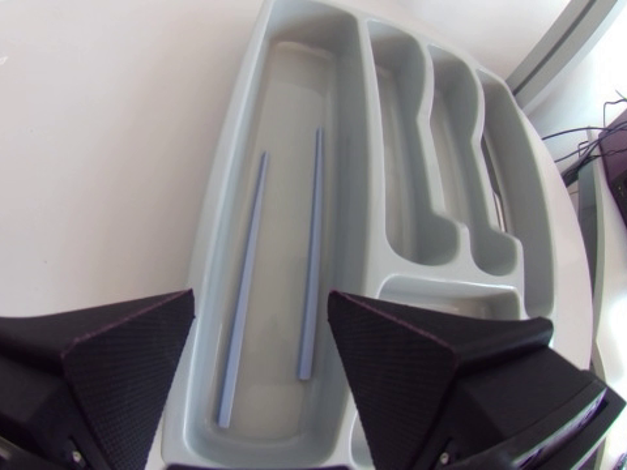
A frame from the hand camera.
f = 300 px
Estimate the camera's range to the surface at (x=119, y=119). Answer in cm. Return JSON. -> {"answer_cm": 18.1}
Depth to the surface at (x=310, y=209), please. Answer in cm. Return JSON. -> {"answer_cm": 19.9}
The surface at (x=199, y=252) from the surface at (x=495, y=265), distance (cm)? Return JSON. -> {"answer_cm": 20.3}
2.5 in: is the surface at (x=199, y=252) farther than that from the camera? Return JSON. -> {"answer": true}
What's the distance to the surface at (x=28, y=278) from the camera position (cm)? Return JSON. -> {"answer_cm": 12.5}
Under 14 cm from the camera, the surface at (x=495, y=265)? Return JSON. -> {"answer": false}
